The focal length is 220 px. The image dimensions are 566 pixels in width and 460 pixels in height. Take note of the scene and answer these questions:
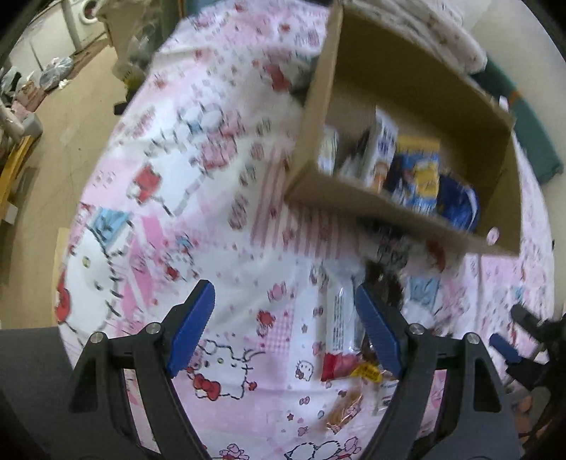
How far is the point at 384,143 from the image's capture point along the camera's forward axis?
0.18 m

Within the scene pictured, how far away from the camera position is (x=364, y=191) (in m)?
0.11

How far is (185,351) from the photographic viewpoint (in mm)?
69

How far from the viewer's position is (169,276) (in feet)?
0.51

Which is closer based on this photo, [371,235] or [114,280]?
[114,280]

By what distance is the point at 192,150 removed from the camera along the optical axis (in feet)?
0.63

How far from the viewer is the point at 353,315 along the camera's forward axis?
0.16 meters

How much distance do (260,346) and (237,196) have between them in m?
0.13

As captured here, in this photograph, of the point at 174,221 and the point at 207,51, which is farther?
the point at 207,51

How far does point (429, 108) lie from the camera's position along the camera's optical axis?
0.699 feet

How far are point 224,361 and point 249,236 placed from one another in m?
0.10

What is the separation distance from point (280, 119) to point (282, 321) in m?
0.21

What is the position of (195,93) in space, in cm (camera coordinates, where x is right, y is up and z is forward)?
(-11.0, 16.5, 21.6)

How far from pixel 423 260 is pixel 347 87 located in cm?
22.7

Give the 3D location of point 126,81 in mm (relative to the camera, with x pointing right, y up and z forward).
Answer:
(-462, 424, 400)

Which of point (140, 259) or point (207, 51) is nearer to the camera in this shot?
point (140, 259)

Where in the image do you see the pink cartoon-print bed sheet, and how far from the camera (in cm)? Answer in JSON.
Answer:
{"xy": [212, 177], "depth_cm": 18.5}

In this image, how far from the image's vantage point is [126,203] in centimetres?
16.0
